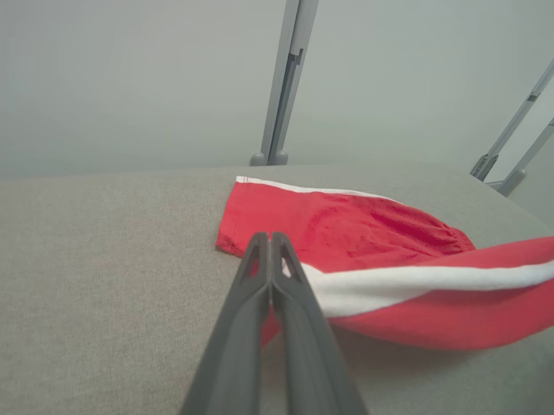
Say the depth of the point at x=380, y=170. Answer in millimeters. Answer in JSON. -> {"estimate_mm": 563}
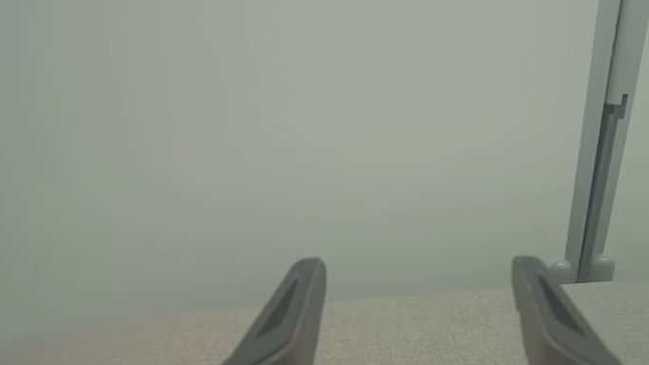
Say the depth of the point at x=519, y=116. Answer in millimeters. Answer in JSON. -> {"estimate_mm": 634}
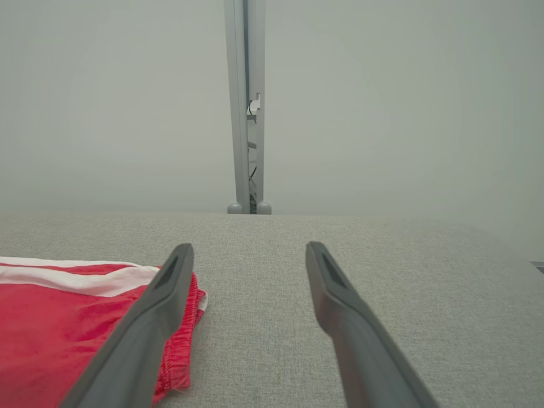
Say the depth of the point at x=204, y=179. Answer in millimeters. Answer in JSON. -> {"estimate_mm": 702}
